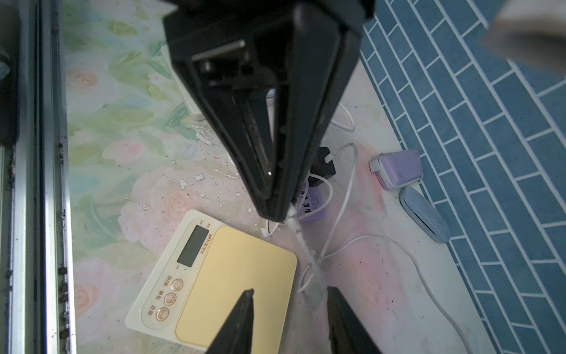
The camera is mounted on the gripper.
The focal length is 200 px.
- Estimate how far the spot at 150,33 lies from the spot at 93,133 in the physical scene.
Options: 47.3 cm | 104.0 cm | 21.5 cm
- 21.5 cm
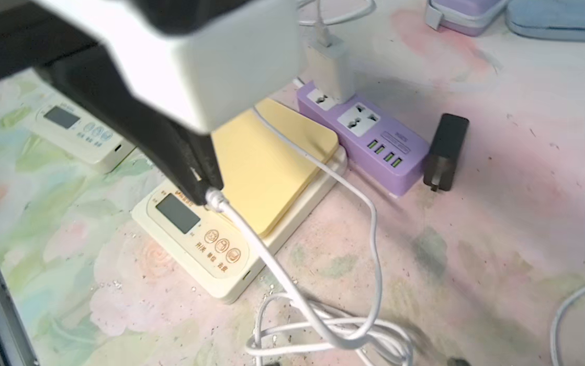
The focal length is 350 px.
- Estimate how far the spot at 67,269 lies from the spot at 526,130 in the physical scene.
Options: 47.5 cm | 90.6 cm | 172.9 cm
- 47.5 cm
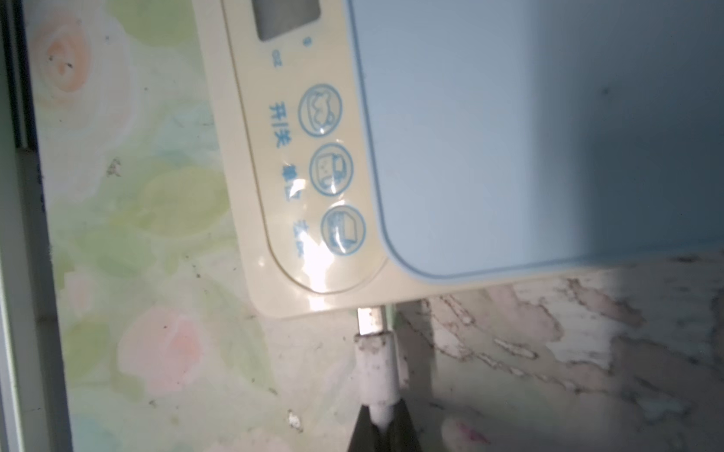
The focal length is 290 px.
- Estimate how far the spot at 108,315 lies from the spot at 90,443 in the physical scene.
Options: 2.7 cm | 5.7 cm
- 5.7 cm
